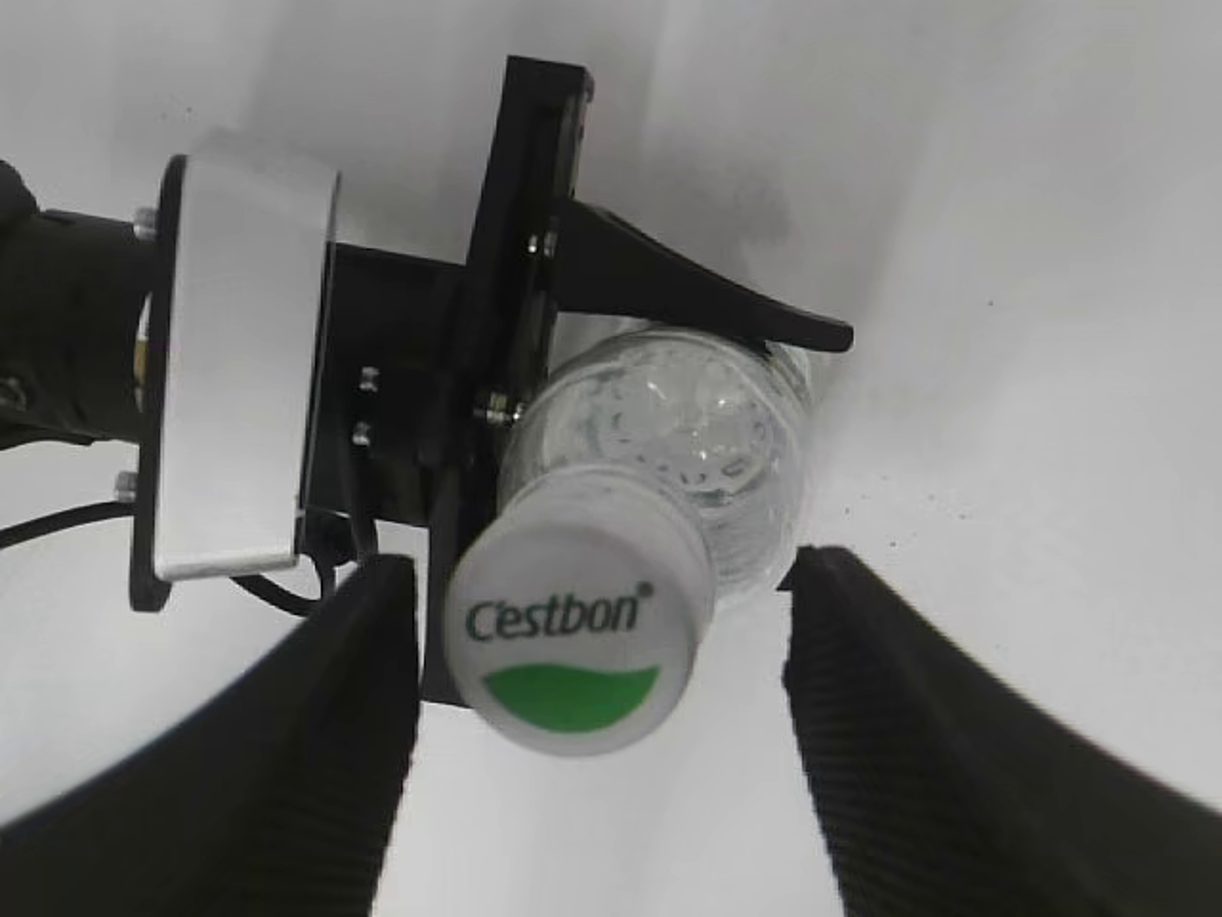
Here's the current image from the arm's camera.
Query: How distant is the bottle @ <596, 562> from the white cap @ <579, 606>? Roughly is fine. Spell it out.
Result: Four millimetres
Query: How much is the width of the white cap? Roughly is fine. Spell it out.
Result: Twenty-two millimetres
